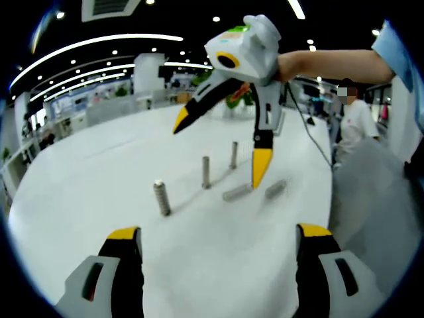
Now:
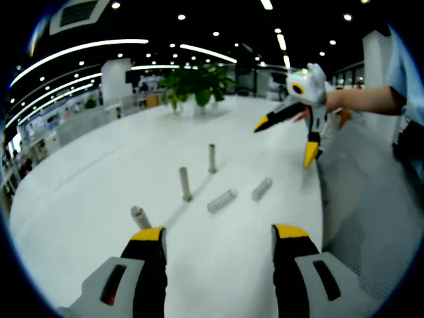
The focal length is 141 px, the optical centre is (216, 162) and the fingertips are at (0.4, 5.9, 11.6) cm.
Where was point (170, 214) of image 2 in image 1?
[188, 197]
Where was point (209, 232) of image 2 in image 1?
[221, 217]
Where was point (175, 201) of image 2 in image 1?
[194, 187]
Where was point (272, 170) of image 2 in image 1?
[287, 174]
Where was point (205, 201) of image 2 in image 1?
[222, 191]
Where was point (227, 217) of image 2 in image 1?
[240, 208]
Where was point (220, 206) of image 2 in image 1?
[234, 197]
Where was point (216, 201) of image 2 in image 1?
[231, 192]
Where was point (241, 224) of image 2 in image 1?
[251, 216]
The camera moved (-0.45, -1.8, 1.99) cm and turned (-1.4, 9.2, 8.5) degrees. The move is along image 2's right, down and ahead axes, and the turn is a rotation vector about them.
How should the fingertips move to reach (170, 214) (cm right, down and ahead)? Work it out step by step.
Same point in image 1: (188, 197)
Lens distortion: too large to triangulate
Depth ≈ 19.0 cm
Right of the camera ≈ -6.7 cm
Down from the camera ≈ 7.6 cm
From the fingertips = (right, down, depth) - fingertips = (-6.7, 7.6, 19.0) - (0.4, 5.9, 11.6) = (-7.1, 1.7, 7.4) cm
Between the fingers? no
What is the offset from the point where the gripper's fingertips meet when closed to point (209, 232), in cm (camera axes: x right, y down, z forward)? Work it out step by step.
Same point in image 1: (221, 217)
Lens distortion: too large to triangulate
Depth ≈ 16.7 cm
Right of the camera ≈ -0.9 cm
Down from the camera ≈ 9.1 cm
From the fingertips = (right, down, depth) - fingertips = (-0.9, 9.1, 16.7) - (0.4, 5.9, 11.6) = (-1.3, 3.2, 5.1) cm
Between the fingers? no
